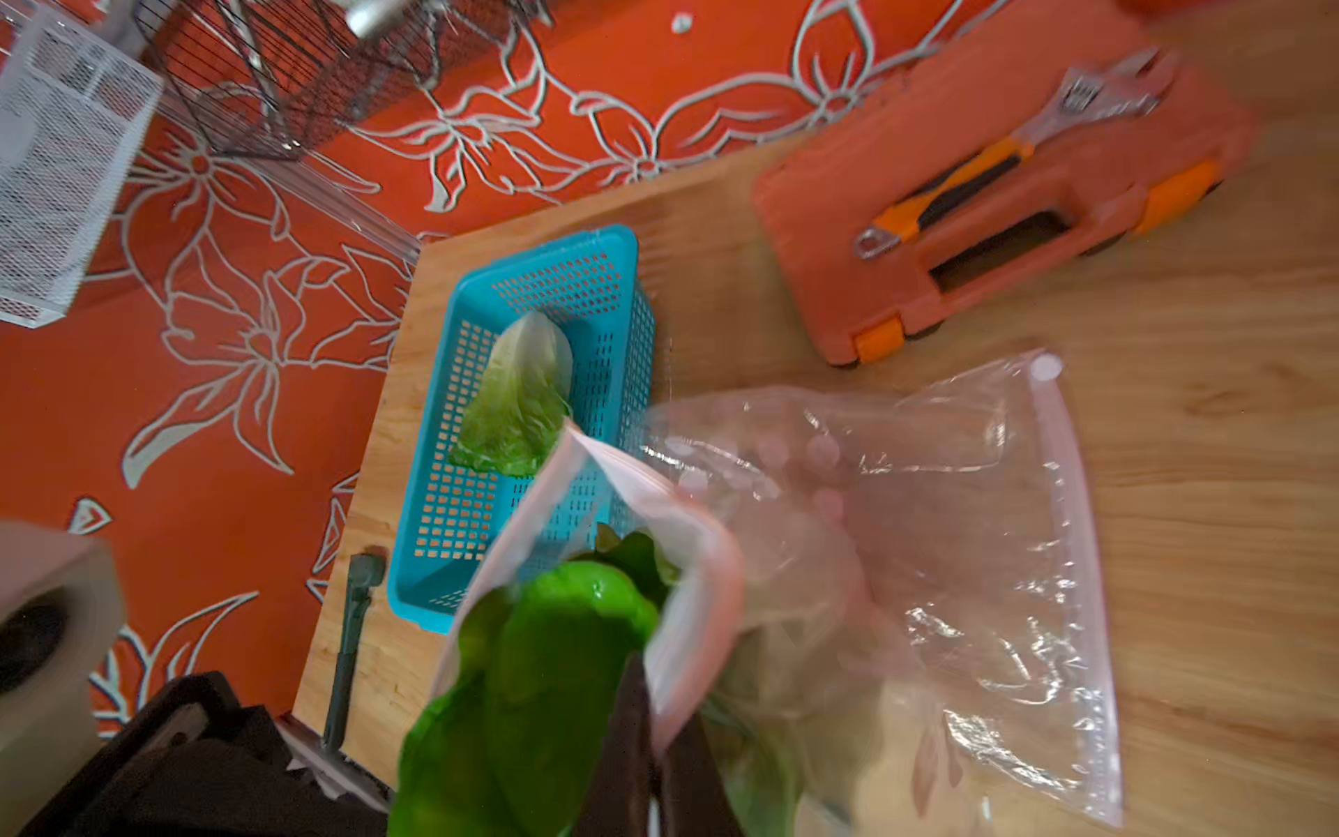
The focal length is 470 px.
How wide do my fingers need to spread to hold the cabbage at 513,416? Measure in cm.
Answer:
Maybe 10.0 cm.
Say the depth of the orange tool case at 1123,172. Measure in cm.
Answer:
Around 29.7 cm.
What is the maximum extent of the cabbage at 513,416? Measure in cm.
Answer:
Roughly 16.5 cm at its longest.
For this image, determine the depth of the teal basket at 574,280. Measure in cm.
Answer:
Somewhere near 50.9 cm.
